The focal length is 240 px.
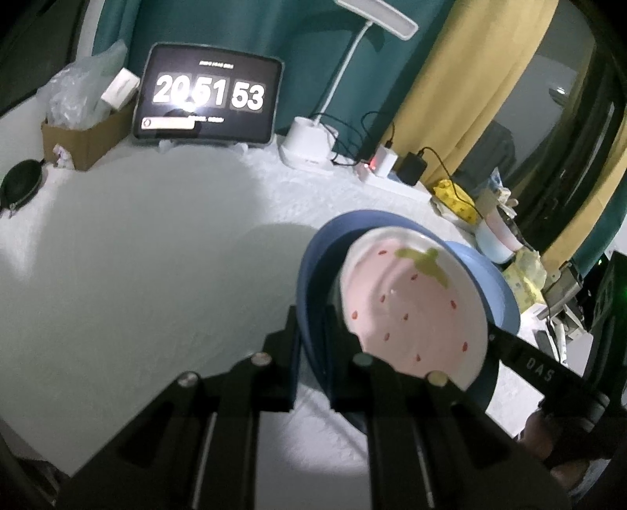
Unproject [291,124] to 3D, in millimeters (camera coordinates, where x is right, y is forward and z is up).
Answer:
(-41, 439, 260)

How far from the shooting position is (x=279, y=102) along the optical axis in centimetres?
40.3

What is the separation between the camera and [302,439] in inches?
5.44

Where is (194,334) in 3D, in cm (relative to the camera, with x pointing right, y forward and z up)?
(-9.1, 16.4, -6.3)

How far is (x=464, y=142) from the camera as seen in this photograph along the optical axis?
0.451 m

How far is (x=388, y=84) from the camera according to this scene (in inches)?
15.94

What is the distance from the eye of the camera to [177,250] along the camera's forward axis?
206mm

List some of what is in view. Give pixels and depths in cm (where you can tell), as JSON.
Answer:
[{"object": "dark blue bowl", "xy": [314, 275], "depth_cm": 13.3}, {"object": "cardboard box", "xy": [86, 141]}, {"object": "pink strawberry-patterned dish", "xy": [415, 310], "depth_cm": 18.2}]

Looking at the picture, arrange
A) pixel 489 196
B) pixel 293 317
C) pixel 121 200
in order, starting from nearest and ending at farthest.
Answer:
pixel 293 317
pixel 121 200
pixel 489 196

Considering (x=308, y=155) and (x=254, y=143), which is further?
(x=308, y=155)

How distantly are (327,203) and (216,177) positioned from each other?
0.167 m

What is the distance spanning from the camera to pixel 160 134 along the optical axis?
287 millimetres

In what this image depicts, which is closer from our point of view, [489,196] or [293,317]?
[293,317]

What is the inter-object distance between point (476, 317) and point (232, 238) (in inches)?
9.36

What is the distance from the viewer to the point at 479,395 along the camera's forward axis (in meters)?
0.103

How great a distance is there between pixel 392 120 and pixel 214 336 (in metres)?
0.548

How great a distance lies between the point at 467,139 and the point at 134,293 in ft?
2.194

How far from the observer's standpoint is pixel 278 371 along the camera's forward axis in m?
0.076
